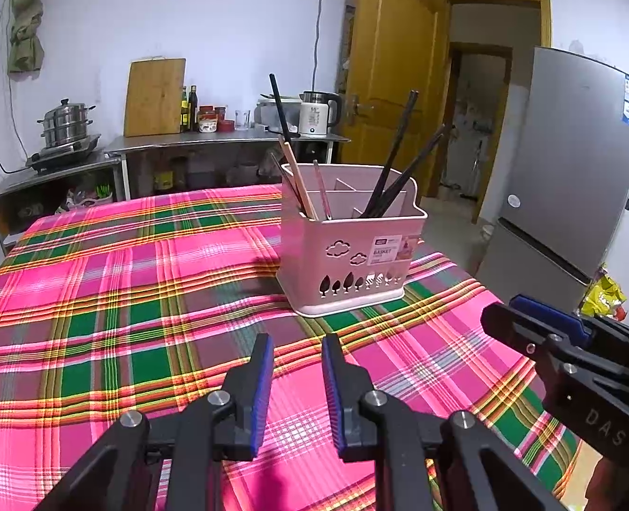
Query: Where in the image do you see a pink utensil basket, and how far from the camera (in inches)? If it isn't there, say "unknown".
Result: column 351, row 263, 11.7 inches
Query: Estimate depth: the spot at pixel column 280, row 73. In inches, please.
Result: Looks like 60.4 inches.
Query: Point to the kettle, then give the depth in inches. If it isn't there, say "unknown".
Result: column 320, row 114, 52.0 inches
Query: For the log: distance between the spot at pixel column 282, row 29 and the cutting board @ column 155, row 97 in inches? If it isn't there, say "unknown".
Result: Just about 34.1 inches.
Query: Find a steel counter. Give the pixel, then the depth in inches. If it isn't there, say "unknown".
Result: column 228, row 140, 46.2 inches
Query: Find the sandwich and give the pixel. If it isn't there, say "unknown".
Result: unknown
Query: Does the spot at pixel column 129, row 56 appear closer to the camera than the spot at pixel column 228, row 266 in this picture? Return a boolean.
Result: false
